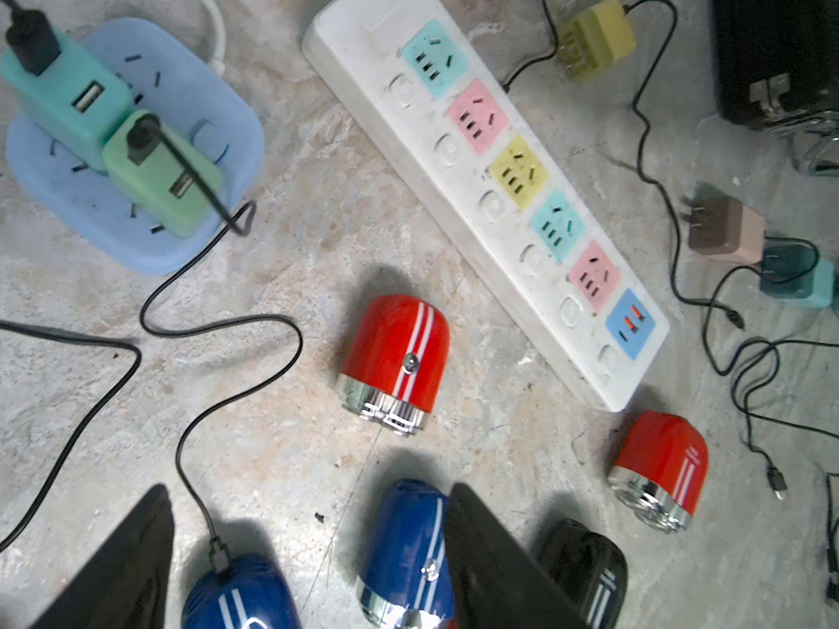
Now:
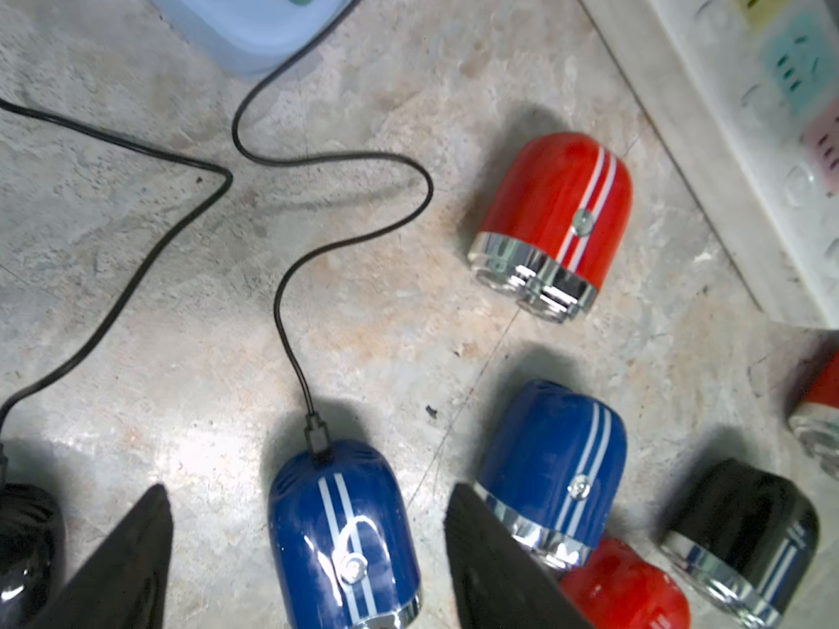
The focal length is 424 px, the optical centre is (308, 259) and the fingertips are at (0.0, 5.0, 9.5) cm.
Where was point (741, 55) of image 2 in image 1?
[515, 226]
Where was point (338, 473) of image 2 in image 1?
[235, 589]
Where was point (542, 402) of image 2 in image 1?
[402, 502]
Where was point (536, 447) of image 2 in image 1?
[396, 541]
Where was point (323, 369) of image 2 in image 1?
[226, 495]
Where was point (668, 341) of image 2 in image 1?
[506, 430]
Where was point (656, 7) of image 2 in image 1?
[450, 200]
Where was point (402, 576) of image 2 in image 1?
out of view
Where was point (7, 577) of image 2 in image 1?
out of view
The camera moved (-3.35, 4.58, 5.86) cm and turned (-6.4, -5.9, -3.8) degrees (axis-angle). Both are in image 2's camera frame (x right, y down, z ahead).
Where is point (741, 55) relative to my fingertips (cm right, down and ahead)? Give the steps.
Same point in image 1: (515, 226)
Lens distortion: small
Without the rotation = (515, 226) rotated by (6.4, 5.9, 3.8) degrees = (579, 191)
Disparity in x = 579 - 741 = -162 px
Pixels from centre = 579 - 308 = 271 px
Depth = (focal length · move right - pixels from centre · move ahead) / disparity = (424 · (-3.35) - 271 · 5.86) / (-162) = (-1420.4 - 1588.06) / (-162) = -3008.46 / (-162) = 18.6 cm
Right of the camera ≈ 19.1 cm
Down from the camera ≈ -8.4 cm
From the fingertips = (right, down, depth) - fingertips = (19.1, -8.4, 18.6) - (0.0, 5.0, 9.5) = (19.1, -13.4, 9.1) cm
Between the fingers? no
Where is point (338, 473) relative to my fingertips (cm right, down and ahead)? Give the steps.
Same point in image 1: (235, 589)
Lens distortion: small
Without the rotation = (235, 589) rotated by (6.4, 5.9, 3.8) degrees = (265, 511)
Disparity in x = 265 - 338 = -73 px
Pixels from centre = 265 - 308 = -43 px
Depth = (focal length · move right - pixels from centre · move ahead) / disparity = (424 · (-3.35) - (-43) · 5.86) / (-73) = (-1420.4 - (-251.98)) / (-73) = -1168.42 / (-73) = 16.0 cm
Right of the camera ≈ 1.1 cm
Down from the camera ≈ 7.6 cm
From the fingertips = (right, down, depth) - fingertips = (1.1, 7.6, 16.0) - (0.0, 5.0, 9.5) = (1.1, 2.6, 6.5) cm
Between the fingers? no
